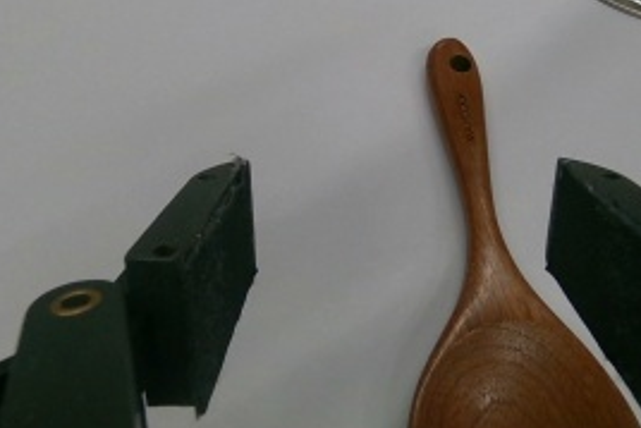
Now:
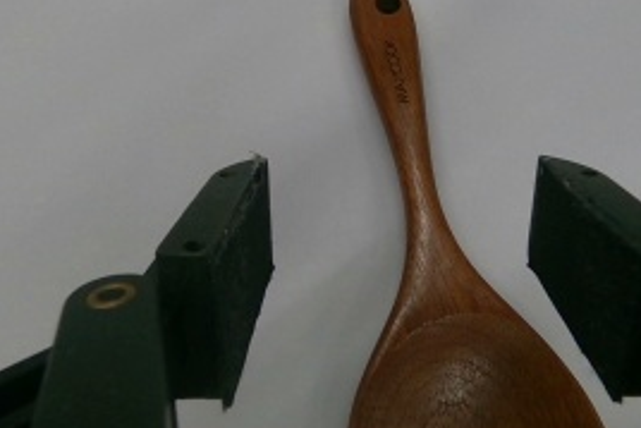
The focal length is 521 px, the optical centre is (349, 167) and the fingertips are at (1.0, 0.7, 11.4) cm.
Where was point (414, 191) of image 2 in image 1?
[478, 214]
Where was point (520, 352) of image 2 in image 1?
[565, 358]
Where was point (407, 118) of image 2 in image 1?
[474, 154]
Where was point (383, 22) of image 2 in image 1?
[456, 78]
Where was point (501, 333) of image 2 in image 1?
[549, 340]
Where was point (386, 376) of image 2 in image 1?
[447, 367]
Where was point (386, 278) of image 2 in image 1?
[447, 287]
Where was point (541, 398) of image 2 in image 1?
[583, 400]
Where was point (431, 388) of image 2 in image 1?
[486, 385]
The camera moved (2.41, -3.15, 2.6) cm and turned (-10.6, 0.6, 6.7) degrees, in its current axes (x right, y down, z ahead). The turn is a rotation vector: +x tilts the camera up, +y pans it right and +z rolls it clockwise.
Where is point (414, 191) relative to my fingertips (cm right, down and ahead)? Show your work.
Same point in image 1: (478, 214)
Lens distortion: small
Without the rotation = (478, 214) rotated by (10.6, -0.6, -6.7) degrees = (472, 102)
Parallax in y = 102 − 191 = -89 px
Pixels from centre = 102 − 167 = -65 px
Depth = (focal length × move down − pixels from centre × move ahead) / parallax = (521 × (-3.15) − (-65) × 2.6) / (-89) = (-1641.15 − (-169)) / (-89) = -1472.15 / (-89) = 16.5 cm
Right of the camera = (x − centre x) × depth / focal length = (414 − 349) × 16.5 / 521 = 2.1 cm
Down from the camera = (y − centre y) × depth / focal length = (191 − 167) × 16.5 / 521 = 0.8 cm
From the fingertips = (right, down, depth) − fingertips = (2.1, 0.8, 16.5) − (1.0, 0.7, 11.4) = (1.1, 0.1, 5.1) cm
Between the fingers? no
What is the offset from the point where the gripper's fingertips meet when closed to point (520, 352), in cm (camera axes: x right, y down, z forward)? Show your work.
Same point in image 1: (565, 358)
Lens distortion: small
Without the rotation = (565, 358) rotated by (10.6, -0.6, -6.7) degrees = (564, 230)
Parallax in y = 230 − 352 = -122 px
Pixels from centre = 230 − 167 = 63 px
Depth = (focal length × move down − pixels from centre × move ahead) / parallax = (521 × (-3.15) − 63 × 2.6) / (-122) = (-1641.15 − 163.8) / (-122) = -1804.95 / (-122) = 14.8 cm
Right of the camera = (x − centre x) × depth / focal length = (520 − 349) × 14.8 / 521 = 4.9 cm
Down from the camera = (y − centre y) × depth / focal length = (352 − 167) × 14.8 / 521 = 5.3 cm
From the fingertips = (right, down, depth) − fingertips = (4.9, 5.3, 14.8) − (1.0, 0.7, 11.4) = (3.9, 4.6, 3.4) cm
Between the fingers? no
